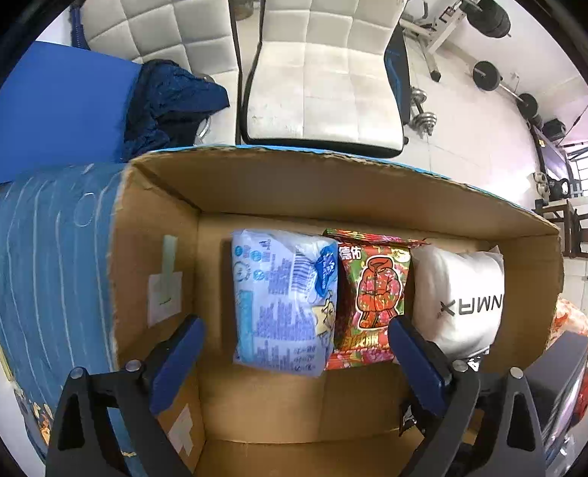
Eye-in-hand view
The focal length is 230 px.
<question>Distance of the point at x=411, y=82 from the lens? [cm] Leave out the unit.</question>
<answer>103.7</answer>
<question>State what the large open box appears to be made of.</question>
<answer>The box appears to be made of cardboard.</answer>
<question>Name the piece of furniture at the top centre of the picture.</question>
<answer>A white padded chair</answer>
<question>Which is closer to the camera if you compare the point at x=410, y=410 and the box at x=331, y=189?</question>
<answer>box at x=331, y=189</answer>
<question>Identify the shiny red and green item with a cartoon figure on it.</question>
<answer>A snack packet</answer>
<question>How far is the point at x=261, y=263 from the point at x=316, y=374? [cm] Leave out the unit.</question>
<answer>8.2</answer>
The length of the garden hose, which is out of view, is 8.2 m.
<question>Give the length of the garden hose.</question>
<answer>The garden hose is 8.2 m long.</answer>
